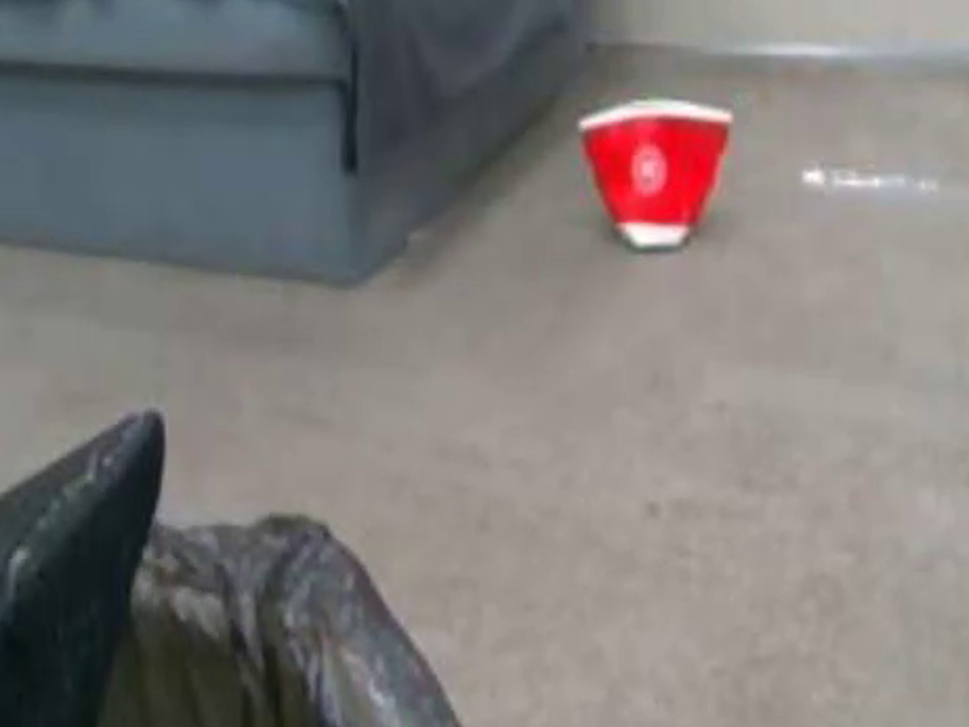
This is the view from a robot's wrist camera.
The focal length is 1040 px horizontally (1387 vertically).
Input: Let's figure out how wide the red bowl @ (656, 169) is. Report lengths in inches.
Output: ~5.0 inches
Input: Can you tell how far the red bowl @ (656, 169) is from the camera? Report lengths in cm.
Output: ~103.8 centimetres
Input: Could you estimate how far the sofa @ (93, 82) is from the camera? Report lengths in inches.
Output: ~42.7 inches
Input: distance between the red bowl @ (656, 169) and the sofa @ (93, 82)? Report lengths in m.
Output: ~0.592 metres
